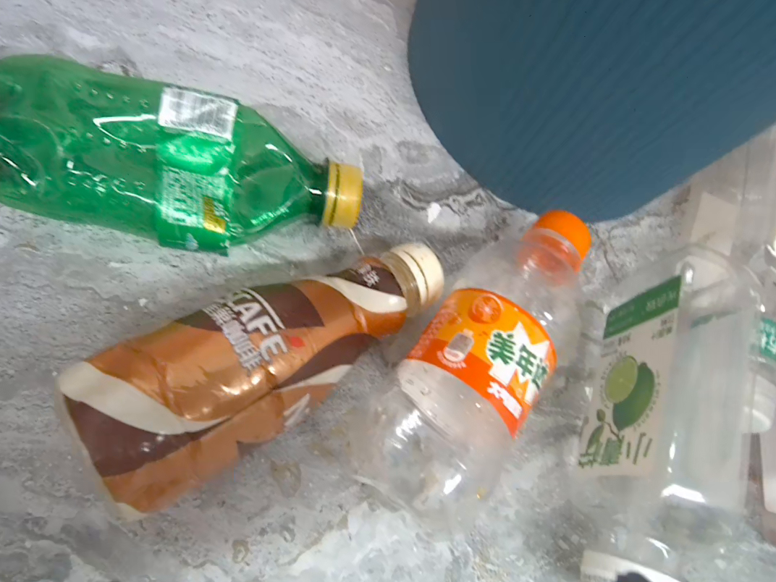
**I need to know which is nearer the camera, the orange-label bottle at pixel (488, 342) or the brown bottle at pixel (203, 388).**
the brown bottle

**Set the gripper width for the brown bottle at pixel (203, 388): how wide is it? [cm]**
approx. 5.2cm

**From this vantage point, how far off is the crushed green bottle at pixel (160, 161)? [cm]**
approx. 21.2cm

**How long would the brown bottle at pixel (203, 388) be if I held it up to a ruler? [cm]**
approx. 15.7cm

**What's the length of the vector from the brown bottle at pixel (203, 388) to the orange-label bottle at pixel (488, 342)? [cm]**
approx. 10.9cm

